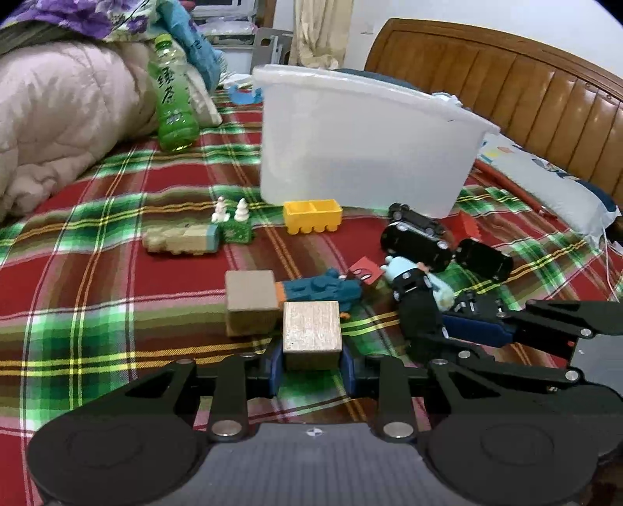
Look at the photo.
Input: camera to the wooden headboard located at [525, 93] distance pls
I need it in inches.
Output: 26.8 inches.
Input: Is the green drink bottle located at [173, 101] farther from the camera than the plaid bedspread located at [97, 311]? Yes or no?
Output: Yes.
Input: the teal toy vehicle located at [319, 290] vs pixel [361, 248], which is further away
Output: Pixel [361, 248].
